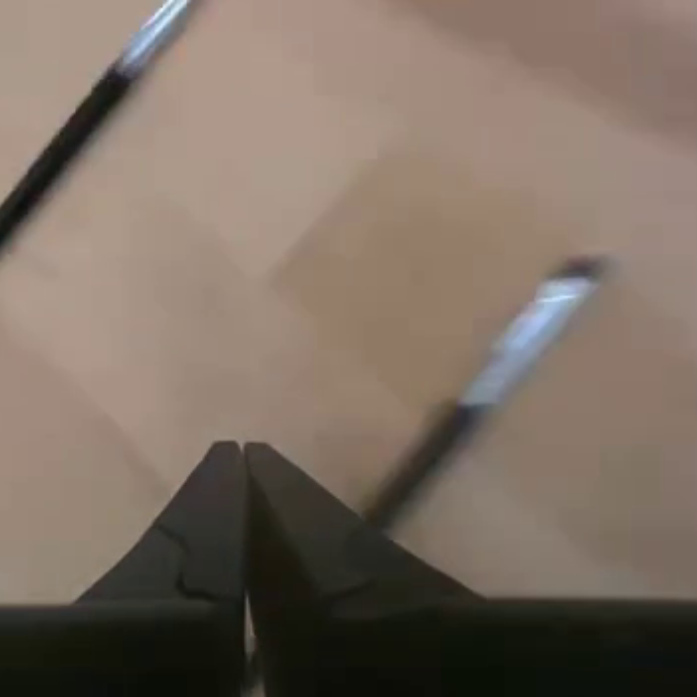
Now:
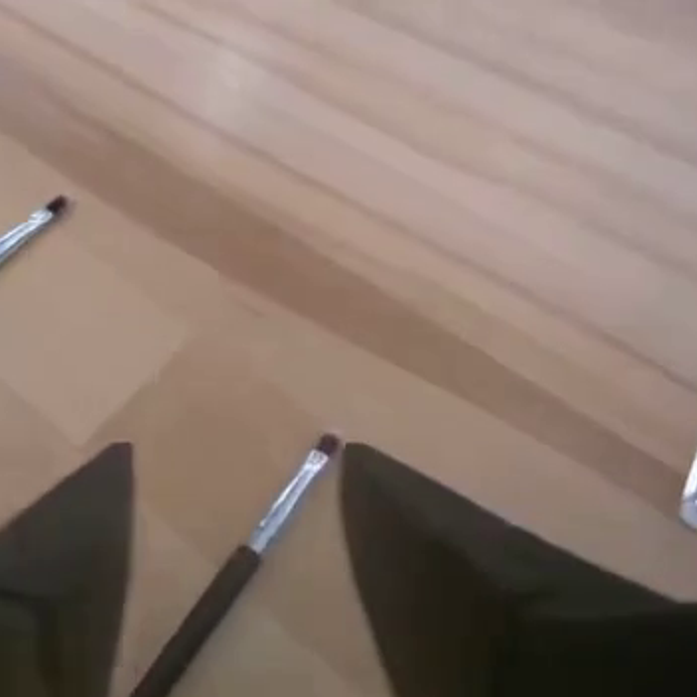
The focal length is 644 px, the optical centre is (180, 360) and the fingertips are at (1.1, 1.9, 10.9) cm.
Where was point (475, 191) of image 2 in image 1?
out of view
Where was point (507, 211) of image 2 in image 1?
out of view
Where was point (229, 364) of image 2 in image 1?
[444, 167]
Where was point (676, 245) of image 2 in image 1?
out of view
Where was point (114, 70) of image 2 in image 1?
out of view
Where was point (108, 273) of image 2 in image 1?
[284, 50]
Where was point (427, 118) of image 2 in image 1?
out of view
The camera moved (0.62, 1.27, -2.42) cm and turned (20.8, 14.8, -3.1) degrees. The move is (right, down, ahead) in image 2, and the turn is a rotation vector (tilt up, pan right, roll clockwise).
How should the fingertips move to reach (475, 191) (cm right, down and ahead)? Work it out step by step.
In image 1: out of view, so can't triangulate
Estimated depth ≈ 20.8 cm
Right of the camera = (x - centre x) * depth / focal length = (475 - 180) * 20.8 / 644 = 9.5 cm
Down from the camera = (y - centre y) * depth / focal length = (191 - 360) * 20.8 / 644 = -5.5 cm
Offset = (right, down, depth) - fingertips = (9.5, -5.5, 20.8) - (1.1, 1.9, 10.9) = (8.4, -7.4, 9.9) cm
Between the fingers? no
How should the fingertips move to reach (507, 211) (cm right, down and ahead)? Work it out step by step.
In image 1: out of view, so can't triangulate
Estimated depth ≈ 20.4 cm
Right of the camera = (x - centre x) * depth / focal length = (507 - 180) * 20.4 / 644 = 10.4 cm
Down from the camera = (y - centre y) * depth / focal length = (211 - 360) * 20.4 / 644 = -4.7 cm
Offset = (right, down, depth) - fingertips = (10.4, -4.7, 20.4) - (1.1, 1.9, 10.9) = (9.3, -6.6, 9.5) cm
Between the fingers? no
